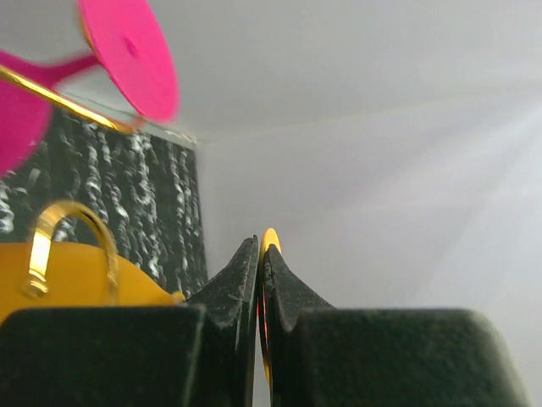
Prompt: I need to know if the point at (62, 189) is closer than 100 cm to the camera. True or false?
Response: True

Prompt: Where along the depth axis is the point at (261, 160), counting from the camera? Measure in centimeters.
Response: Approximately 93.1 cm

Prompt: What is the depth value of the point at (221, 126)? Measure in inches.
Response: Approximately 33.7 in

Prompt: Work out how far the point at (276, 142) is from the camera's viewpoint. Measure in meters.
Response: Approximately 0.924 m

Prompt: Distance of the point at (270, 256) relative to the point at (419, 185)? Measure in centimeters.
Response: Approximately 78.2 cm

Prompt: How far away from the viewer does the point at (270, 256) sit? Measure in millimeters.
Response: Approximately 119 mm

